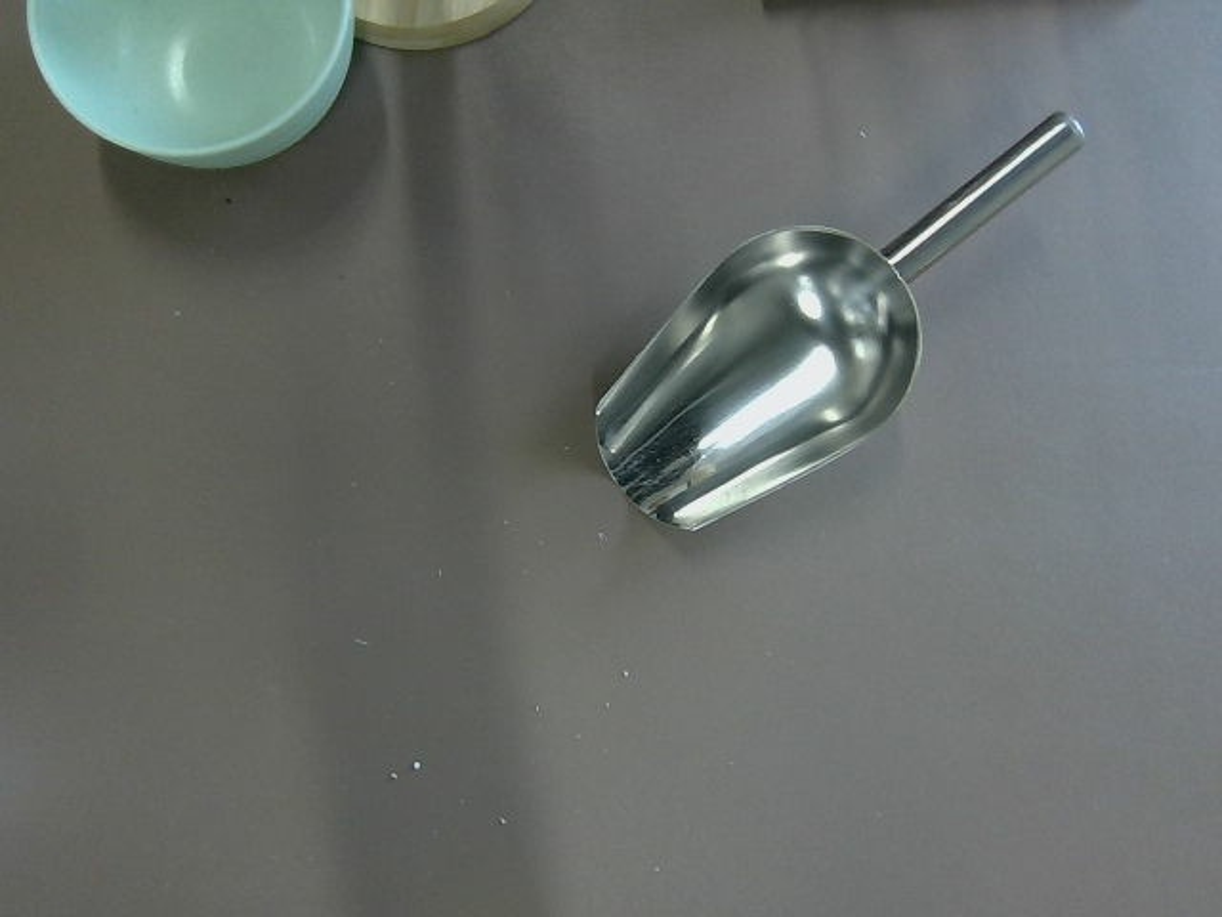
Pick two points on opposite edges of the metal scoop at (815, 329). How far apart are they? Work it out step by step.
Physical span ≈ 24.0 cm
Opposite edges: (628, 496), (1059, 113)
Span in pixels = √((1059 - 628)² + (496 - 113)²) = 577 px
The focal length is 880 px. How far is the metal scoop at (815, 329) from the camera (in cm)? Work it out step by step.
Depth = focal length · physical span / span in pixels = 880 · 24.0 / 577 = 36.6 cm
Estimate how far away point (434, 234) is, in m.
0.415
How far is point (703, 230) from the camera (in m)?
0.415
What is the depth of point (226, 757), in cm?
39.7
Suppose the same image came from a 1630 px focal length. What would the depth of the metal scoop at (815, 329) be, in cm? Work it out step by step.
Depth = focal length · physical span / span in pixels = 1630 · 24.0 / 577 = 67.8 cm
